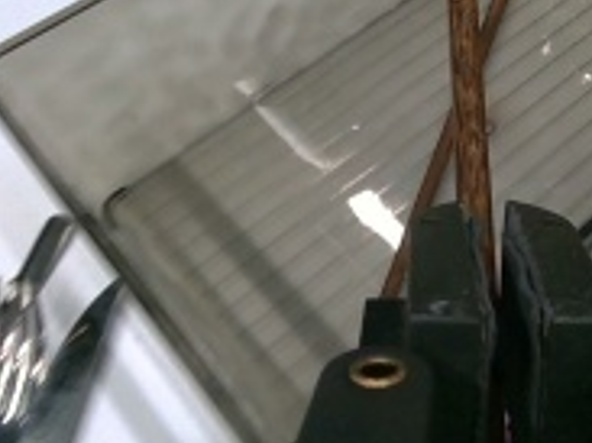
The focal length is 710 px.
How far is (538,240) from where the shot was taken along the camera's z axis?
0.085 metres

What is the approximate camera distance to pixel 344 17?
11.25 inches

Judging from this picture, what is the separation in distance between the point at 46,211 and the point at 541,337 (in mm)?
242

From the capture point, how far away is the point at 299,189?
0.859 ft

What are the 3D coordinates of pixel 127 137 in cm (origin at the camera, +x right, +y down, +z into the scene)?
(-5.8, -3.0, 26.2)

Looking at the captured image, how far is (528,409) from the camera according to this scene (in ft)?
0.243

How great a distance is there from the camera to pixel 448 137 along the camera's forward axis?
0.844 ft

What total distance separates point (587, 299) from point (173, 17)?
0.649ft

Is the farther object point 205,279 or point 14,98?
point 205,279

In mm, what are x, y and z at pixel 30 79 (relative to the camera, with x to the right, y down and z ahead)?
(-77, -43, 224)

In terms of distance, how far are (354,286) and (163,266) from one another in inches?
2.69

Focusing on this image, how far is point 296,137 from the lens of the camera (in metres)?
0.274

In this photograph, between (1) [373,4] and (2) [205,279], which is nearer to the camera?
(2) [205,279]

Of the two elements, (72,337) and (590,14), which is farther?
(590,14)

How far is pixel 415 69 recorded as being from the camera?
27.9cm

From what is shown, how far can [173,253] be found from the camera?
259 mm

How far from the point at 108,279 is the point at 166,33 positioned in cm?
8.7

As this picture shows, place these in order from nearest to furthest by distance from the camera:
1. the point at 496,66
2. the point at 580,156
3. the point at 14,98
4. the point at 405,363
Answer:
the point at 405,363 → the point at 14,98 → the point at 580,156 → the point at 496,66

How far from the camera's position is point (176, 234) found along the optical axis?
263 millimetres

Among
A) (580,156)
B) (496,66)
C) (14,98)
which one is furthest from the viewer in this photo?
(496,66)

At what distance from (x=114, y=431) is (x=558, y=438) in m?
0.185

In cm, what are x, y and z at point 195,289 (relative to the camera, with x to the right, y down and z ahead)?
(-3.3, 2.3, 25.0)

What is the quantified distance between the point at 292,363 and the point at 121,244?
0.243 feet
